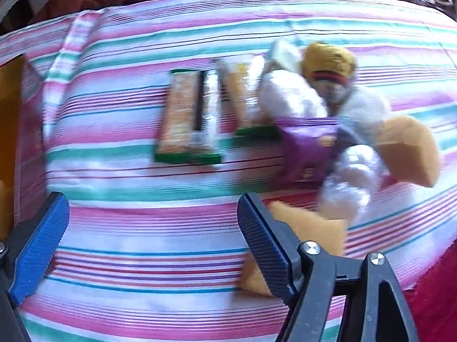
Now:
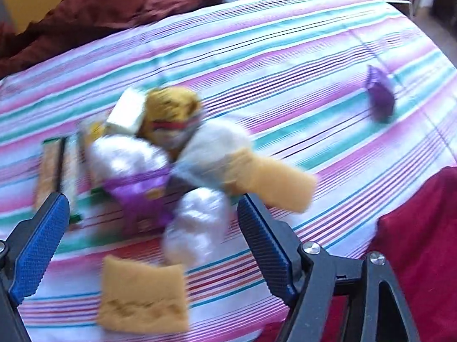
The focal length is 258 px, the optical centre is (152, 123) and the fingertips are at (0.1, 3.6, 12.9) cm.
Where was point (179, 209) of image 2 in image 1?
[341, 162]
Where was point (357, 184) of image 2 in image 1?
[451, 181]
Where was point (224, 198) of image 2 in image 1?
[380, 159]
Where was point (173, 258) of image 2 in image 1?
[332, 212]
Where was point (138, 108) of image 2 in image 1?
[296, 57]
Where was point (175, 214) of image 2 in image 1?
[335, 167]
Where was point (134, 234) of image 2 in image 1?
[287, 185]
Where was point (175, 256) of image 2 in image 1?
[334, 211]
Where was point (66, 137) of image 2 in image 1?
[204, 71]
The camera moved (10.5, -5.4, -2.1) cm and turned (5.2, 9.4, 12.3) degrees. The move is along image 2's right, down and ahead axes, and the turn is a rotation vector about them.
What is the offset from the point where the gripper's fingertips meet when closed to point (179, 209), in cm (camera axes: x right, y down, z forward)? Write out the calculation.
Same point in image 1: (341, 162)
Lens distortion: too large to triangulate
Depth by eye ≈ 20.2 cm
Right of the camera ≈ 2.2 cm
Down from the camera ≈ 7.1 cm
From the fingertips = (right, down, depth) - fingertips = (2.2, 7.1, 20.2) - (0.1, 3.6, 12.9) = (2.1, 3.5, 7.3) cm
If I closed now, would that point be between the fingertips? no
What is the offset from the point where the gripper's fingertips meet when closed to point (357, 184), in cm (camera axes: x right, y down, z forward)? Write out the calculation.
Same point in image 1: (451, 181)
Lens distortion: too large to triangulate
Depth by eye ≈ 19.3 cm
Right of the camera ≈ 20.7 cm
Down from the camera ≈ 6.1 cm
From the fingertips = (right, down, depth) - fingertips = (20.7, 6.1, 19.3) - (0.1, 3.6, 12.9) = (20.6, 2.5, 6.4) cm
If I closed now, would that point be between the fingertips? no
